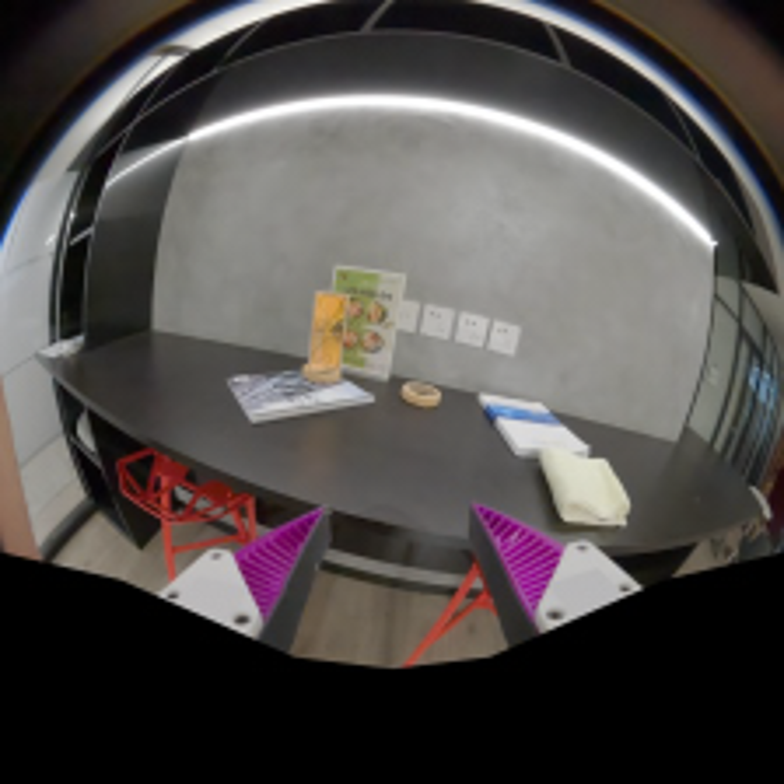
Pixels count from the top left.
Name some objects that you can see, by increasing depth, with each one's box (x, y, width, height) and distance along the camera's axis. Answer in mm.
pale yellow cloth: [539, 448, 91, 77]; 423 mm
magazine: [228, 371, 146, 53]; 635 mm
blue and white book: [480, 392, 112, 66]; 684 mm
round wooden ashtray: [301, 364, 42, 21]; 750 mm
round wooden ashtray: [402, 382, 39, 28]; 810 mm
green menu board: [332, 266, 74, 112]; 823 mm
white wall socket: [486, 322, 36, 35]; 856 mm
white wall socket: [455, 312, 35, 34]; 861 mm
white wall socket: [420, 304, 35, 36]; 870 mm
white wall socket: [396, 301, 24, 31]; 879 mm

